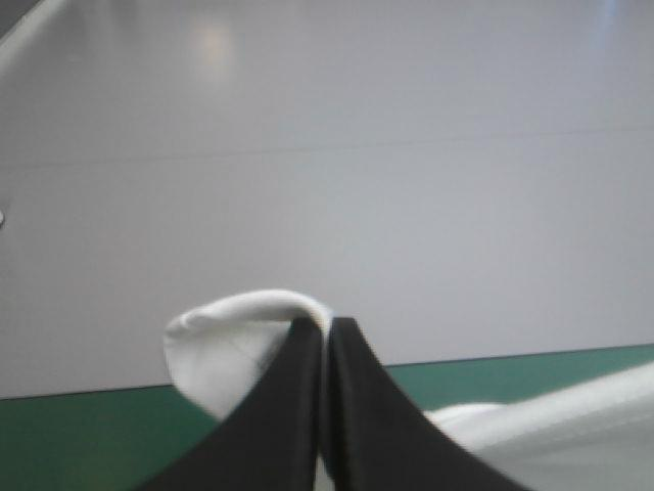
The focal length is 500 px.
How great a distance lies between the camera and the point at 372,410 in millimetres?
78

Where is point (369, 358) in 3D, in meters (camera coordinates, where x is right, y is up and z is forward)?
(0.009, -0.026, 0.096)

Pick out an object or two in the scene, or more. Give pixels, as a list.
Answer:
- T-shirt (240, 327)

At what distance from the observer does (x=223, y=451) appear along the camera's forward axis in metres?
0.07

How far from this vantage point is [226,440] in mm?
70

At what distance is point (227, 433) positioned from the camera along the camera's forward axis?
0.07 meters

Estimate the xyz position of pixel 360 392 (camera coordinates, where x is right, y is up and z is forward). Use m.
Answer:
(0.006, -0.028, 0.083)

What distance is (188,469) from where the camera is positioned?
0.06 meters

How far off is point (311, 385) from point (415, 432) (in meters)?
0.02

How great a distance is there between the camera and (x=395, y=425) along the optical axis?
7.4cm

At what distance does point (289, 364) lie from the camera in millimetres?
92

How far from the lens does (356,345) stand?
0.332 ft

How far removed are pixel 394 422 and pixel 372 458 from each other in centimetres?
1.1
